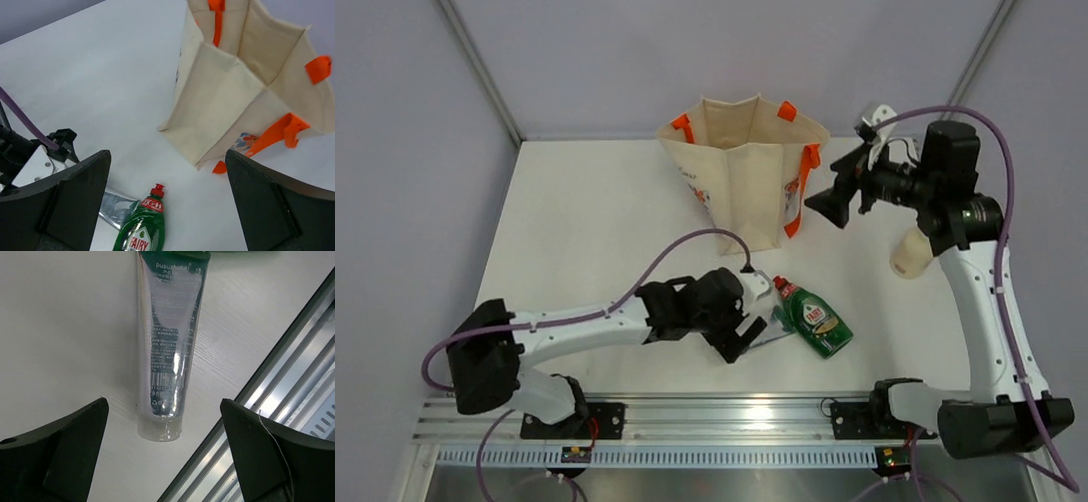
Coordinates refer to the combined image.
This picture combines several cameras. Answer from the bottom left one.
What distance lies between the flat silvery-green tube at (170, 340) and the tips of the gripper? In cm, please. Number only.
7.6
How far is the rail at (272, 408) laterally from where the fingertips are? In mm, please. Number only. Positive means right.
+134
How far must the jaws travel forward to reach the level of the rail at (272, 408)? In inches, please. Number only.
2.2
